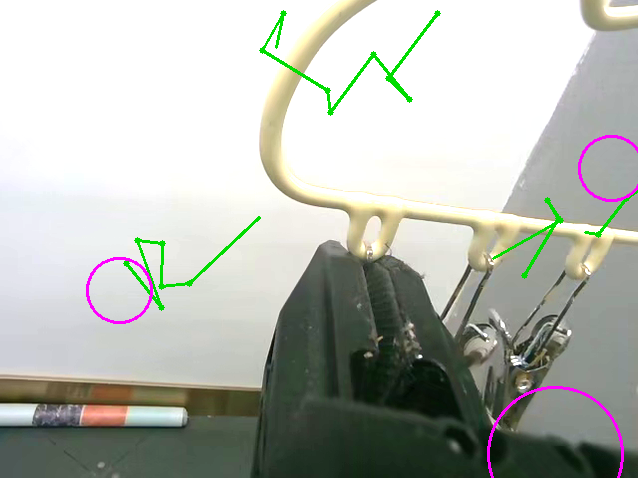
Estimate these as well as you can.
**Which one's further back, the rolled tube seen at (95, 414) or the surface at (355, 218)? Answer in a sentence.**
For the rolled tube seen at (95, 414) versus the surface at (355, 218), the deeper object is the rolled tube seen at (95, 414).

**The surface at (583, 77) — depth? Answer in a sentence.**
Relative to the camera, the surface at (583, 77) sits at a depth of 71.5 centimeters.

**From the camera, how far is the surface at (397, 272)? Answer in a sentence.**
In this image, the depth of the surface at (397, 272) is roughly 8.3 centimeters.

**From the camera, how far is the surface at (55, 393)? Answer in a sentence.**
From the lens, the surface at (55, 393) is about 83.8 centimeters away.

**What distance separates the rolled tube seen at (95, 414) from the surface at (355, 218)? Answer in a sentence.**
The actual distance between the rolled tube seen at (95, 414) and the surface at (355, 218) is close to 100.2 centimeters.

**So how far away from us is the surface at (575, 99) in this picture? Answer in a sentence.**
In this image, the depth of the surface at (575, 99) is roughly 73.0 centimeters.

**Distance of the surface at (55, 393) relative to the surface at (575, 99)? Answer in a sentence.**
The surface at (575, 99) and the surface at (55, 393) sit about 120.9 centimeters from each other.

